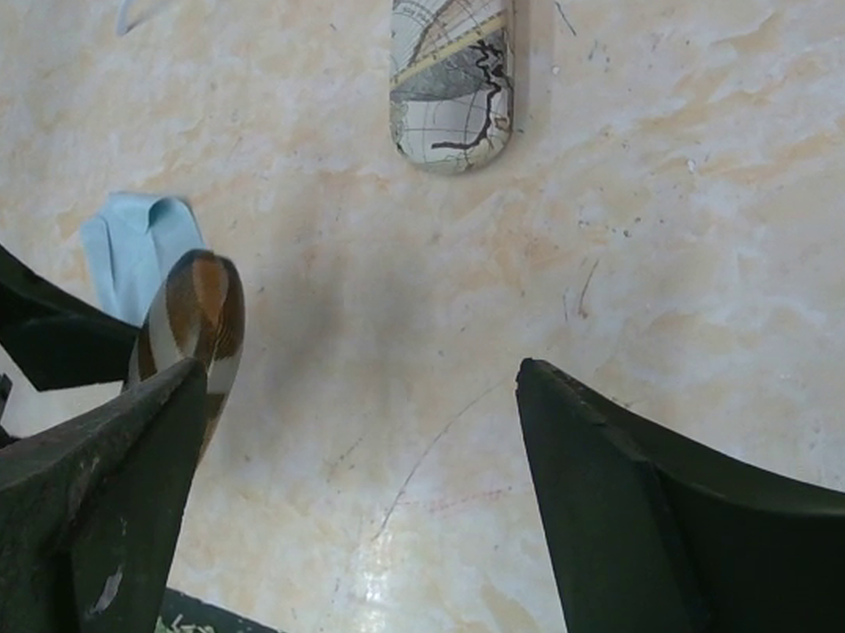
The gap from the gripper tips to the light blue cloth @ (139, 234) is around 358 millimetres.
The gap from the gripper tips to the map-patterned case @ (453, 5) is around 225 millimetres.
